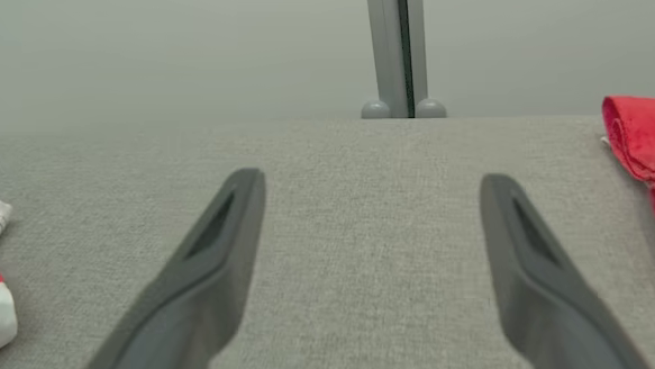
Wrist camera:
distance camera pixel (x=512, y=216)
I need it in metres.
In this image, the depth of pixel (x=512, y=216) is roughly 0.093 m.
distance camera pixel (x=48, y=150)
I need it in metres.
In this image, the depth of pixel (x=48, y=150) is roughly 0.462 m.
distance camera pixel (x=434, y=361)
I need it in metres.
In this image, the depth of pixel (x=434, y=361) is roughly 0.212 m.
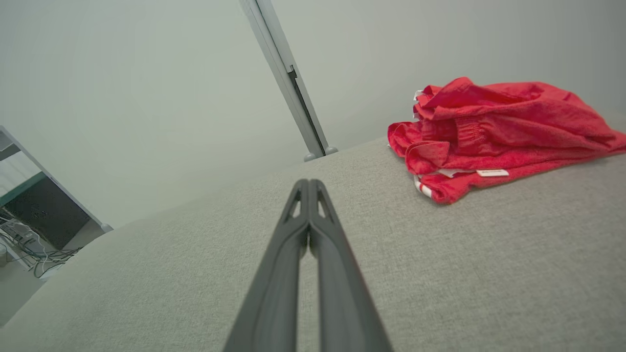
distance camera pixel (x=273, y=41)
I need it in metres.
In this image, the depth of pixel (x=273, y=41) is roughly 0.607 m.
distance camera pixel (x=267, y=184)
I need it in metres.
In this image, the depth of pixel (x=267, y=184) is roughly 0.438 m.
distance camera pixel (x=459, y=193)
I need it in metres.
In this image, the depth of pixel (x=459, y=193) is roughly 0.235 m.
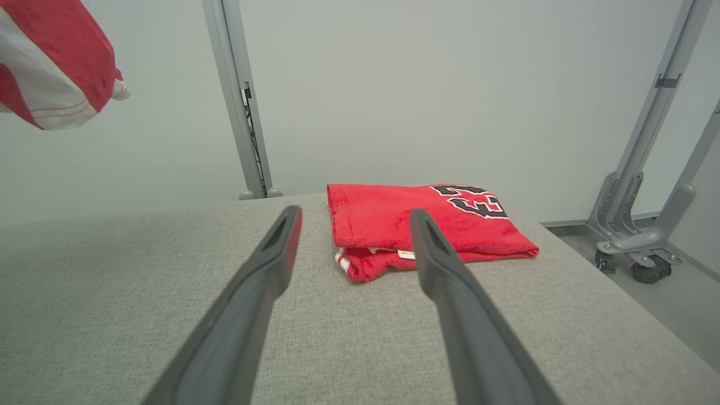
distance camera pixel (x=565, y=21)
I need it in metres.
In this image, the depth of pixel (x=565, y=21) is roughly 0.608 m.
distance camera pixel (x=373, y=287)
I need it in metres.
In this image, the depth of pixel (x=373, y=287) is roughly 0.250 m.
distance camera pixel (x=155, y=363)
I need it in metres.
In this image, the depth of pixel (x=155, y=363) is roughly 0.190 m.
